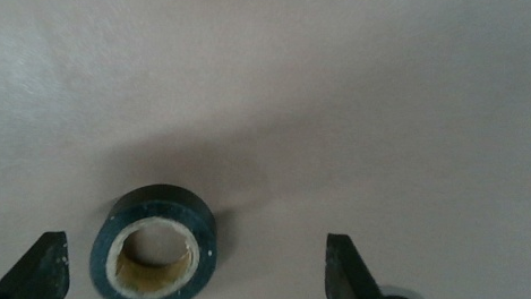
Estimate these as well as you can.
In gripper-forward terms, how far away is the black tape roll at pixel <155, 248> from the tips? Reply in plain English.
That'd be 31 millimetres.
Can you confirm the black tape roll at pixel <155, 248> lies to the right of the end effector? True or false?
false
